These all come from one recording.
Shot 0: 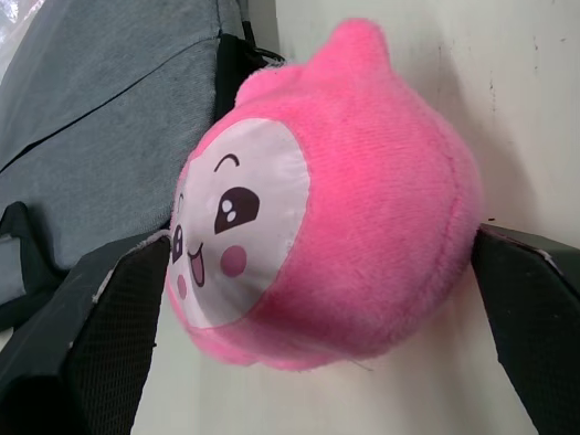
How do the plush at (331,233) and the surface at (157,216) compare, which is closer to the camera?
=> the plush at (331,233)
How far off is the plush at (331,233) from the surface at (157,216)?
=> 0.11 metres
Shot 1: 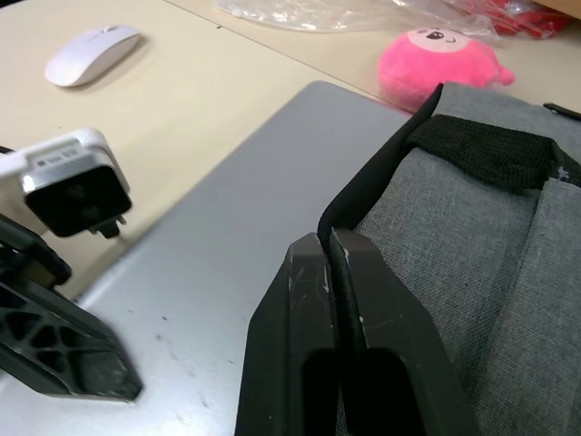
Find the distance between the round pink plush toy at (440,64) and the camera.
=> 0.26 metres
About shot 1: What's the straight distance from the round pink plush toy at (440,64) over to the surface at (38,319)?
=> 0.28 metres
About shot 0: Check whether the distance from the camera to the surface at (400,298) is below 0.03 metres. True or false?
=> false
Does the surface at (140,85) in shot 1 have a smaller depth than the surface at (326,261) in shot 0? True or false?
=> false
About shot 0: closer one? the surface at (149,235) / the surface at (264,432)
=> the surface at (149,235)
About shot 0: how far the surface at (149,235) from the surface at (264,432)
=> 0.09 metres
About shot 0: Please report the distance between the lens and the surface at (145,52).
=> 0.20 metres
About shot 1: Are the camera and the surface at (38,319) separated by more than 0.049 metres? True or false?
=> true
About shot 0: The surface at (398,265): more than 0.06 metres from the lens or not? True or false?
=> true
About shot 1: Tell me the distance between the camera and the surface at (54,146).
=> 0.16 metres
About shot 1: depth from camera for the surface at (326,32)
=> 0.38 metres
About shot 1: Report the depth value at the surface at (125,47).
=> 0.39 metres
